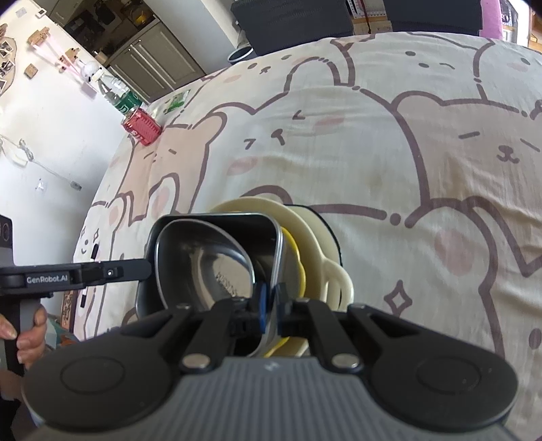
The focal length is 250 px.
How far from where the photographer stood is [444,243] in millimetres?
205

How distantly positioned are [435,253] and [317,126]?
0.757 feet

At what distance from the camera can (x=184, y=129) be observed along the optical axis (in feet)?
1.60

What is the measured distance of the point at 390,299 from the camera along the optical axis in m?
0.21

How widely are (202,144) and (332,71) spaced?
27.2 cm

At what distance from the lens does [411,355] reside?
52 mm

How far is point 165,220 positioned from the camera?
0.648 ft

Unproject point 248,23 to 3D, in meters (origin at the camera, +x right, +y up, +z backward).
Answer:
(-0.080, 0.729, -0.663)

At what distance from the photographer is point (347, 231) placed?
25.6 cm

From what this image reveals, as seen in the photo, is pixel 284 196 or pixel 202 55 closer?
pixel 284 196

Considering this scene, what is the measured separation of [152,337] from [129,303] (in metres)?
0.36

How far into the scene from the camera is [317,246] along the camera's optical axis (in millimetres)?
197

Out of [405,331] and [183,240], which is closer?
[405,331]

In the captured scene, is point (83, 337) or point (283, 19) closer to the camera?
point (83, 337)

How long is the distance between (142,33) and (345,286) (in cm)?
264.3

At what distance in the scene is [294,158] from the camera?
0.33m

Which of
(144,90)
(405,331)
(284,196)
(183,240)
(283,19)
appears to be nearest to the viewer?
(405,331)

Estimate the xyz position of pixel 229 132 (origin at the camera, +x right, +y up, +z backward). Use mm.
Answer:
(-72, 170, -411)

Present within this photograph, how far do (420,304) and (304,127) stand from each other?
0.902ft

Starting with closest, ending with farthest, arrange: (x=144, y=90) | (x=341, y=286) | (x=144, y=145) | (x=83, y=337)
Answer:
1. (x=341, y=286)
2. (x=83, y=337)
3. (x=144, y=145)
4. (x=144, y=90)

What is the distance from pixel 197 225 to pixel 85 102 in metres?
1.20

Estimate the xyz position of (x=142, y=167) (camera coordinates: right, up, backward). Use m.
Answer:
(-0.292, 0.143, -0.507)

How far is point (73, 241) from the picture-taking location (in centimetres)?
83.3
